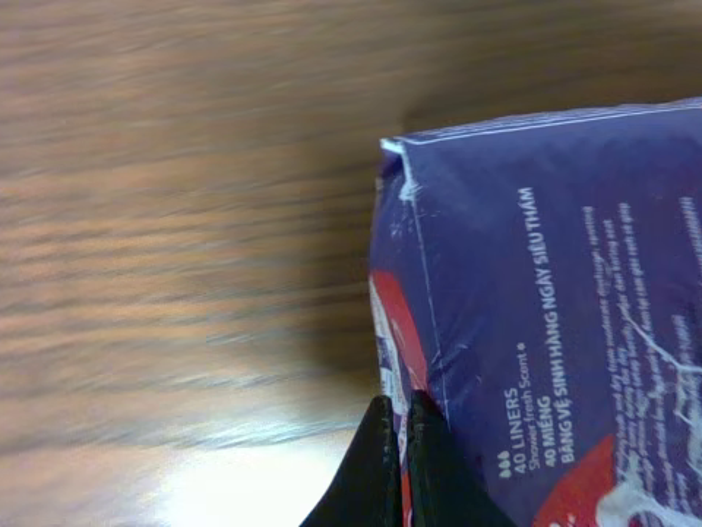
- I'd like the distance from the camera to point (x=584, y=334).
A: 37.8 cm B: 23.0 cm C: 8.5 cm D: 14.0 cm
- C: 8.5 cm
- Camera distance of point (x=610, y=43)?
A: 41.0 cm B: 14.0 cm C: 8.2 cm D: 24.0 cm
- B: 14.0 cm
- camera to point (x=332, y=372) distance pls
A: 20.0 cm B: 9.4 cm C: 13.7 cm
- C: 13.7 cm
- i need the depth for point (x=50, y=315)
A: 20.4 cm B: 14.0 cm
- B: 14.0 cm
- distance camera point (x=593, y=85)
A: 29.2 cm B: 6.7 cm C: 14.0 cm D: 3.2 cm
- C: 14.0 cm
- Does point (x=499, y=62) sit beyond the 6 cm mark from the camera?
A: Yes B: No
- A: Yes
